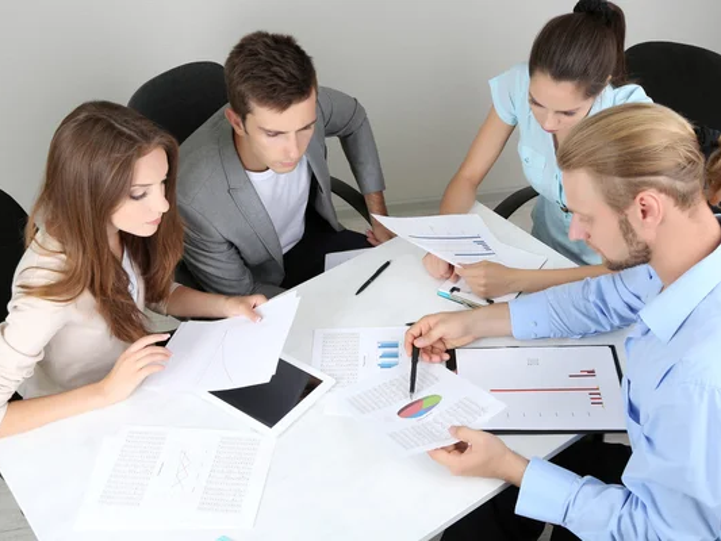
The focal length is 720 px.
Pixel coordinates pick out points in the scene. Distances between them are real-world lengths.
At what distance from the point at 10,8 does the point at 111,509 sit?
182 cm

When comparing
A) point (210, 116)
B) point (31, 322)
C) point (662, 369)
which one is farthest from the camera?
point (210, 116)

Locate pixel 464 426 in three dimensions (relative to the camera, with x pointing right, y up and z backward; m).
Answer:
(0.19, -0.28, -1.28)

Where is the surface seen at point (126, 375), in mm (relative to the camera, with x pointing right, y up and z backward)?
(-447, -200, -1368)

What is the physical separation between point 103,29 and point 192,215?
0.99m

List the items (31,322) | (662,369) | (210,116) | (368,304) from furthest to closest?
1. (210,116)
2. (368,304)
3. (31,322)
4. (662,369)

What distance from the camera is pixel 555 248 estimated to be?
2.13m

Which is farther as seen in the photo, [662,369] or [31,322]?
[31,322]

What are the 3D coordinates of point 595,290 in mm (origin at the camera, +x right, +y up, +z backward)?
(483, -40, -1472)

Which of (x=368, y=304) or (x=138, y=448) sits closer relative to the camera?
(x=138, y=448)

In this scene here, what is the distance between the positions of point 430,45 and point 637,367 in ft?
6.14

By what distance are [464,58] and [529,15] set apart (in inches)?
11.4

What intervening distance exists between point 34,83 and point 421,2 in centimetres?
140

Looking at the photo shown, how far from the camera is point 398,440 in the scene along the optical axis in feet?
4.27

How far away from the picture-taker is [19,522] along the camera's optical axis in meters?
2.10

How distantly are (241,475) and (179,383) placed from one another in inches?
10.3

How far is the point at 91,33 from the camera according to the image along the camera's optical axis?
241cm

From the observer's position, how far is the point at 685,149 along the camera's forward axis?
1090 mm

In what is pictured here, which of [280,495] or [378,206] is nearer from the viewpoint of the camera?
[280,495]

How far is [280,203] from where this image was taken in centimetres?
204

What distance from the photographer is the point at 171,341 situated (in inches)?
59.2

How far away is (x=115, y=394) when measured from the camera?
1376 millimetres

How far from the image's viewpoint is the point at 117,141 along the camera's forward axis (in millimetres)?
1328
